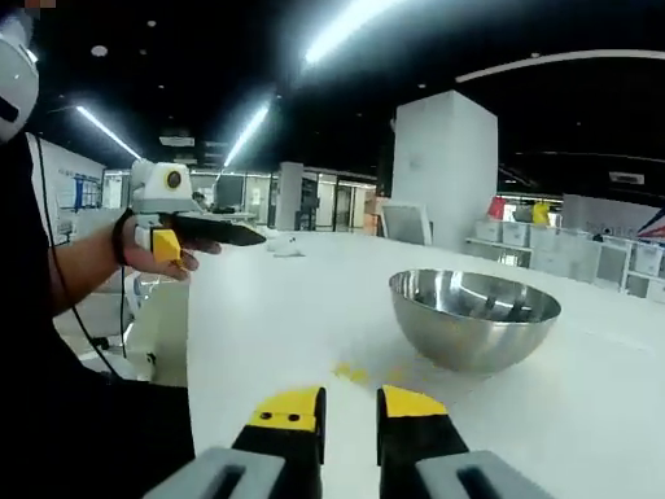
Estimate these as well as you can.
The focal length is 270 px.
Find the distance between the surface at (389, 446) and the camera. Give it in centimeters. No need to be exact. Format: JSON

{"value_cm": 6}

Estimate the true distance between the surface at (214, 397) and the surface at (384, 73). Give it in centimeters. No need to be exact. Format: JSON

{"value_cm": 370}

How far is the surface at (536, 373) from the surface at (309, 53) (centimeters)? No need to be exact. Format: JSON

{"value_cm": 305}

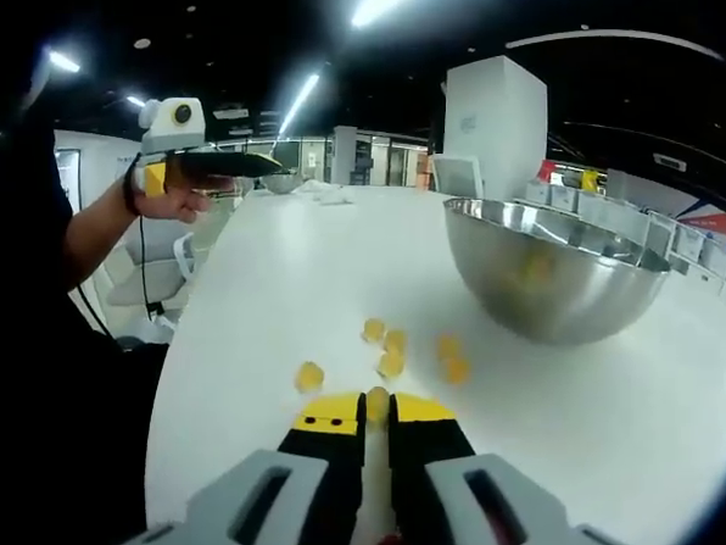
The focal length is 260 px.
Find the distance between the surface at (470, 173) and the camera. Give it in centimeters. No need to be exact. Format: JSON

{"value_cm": 126}

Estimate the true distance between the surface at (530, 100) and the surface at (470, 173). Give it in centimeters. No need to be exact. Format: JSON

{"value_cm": 248}

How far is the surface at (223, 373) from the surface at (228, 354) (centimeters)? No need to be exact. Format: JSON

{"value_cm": 2}

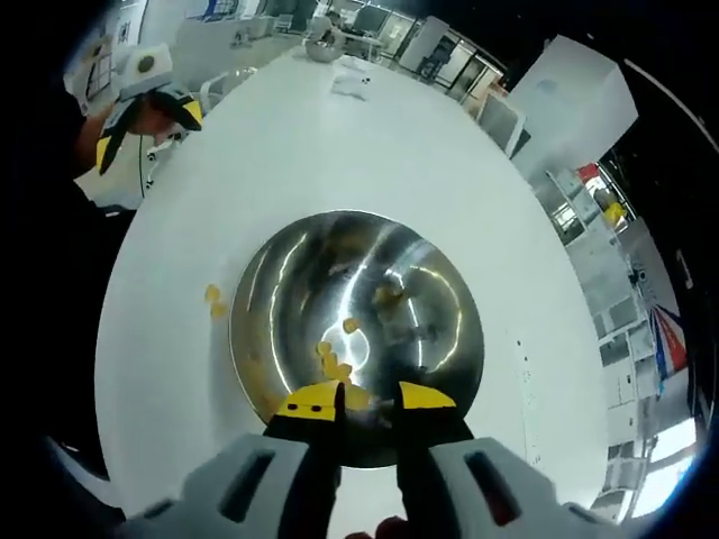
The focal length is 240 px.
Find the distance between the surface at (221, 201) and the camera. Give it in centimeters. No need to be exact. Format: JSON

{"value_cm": 25}

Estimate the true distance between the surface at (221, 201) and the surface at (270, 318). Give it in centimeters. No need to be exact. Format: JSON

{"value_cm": 20}

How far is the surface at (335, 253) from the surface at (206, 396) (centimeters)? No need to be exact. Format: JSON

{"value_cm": 18}

